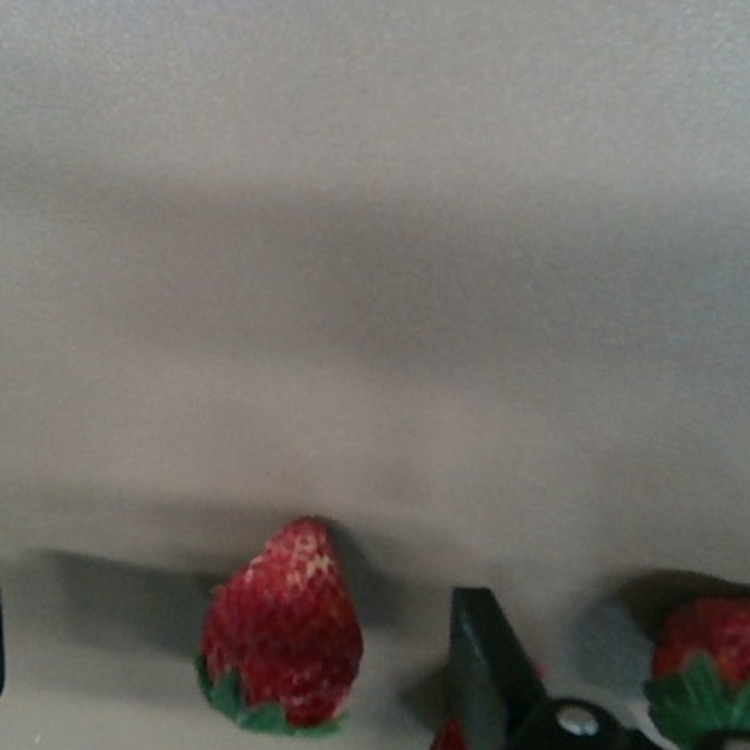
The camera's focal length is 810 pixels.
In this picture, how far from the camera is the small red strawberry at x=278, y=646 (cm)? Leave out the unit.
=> 13.9
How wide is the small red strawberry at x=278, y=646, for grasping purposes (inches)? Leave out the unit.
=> 1.1
